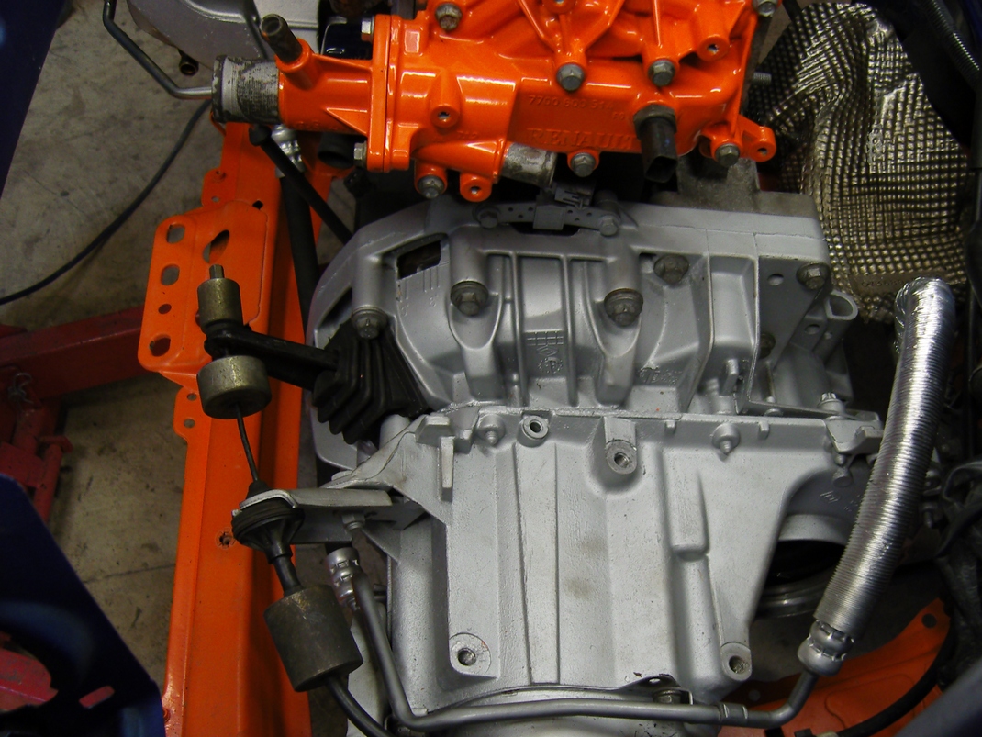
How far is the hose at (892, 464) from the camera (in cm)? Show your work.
Edges: (940, 281), (831, 675)
True size ~ 22.9 cm
Apparent size = sqrt((940 - 831)**2 + (675 - 281)**2) = 409 px
Focal length ~ 1150 px
Depth = focal length * true size / apparent size = 1150 * 22.9 / 409 = 64.4 cm
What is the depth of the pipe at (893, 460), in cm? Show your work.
Edges: (939, 278), (828, 676)
True size ~ 23.1 cm
Apparent size = sqrt((939 - 828)**2 + (676 - 278)**2) = 413 px
Depth = focal length * true size / apparent size = 1150 * 23.1 / 413 = 64.3 cm
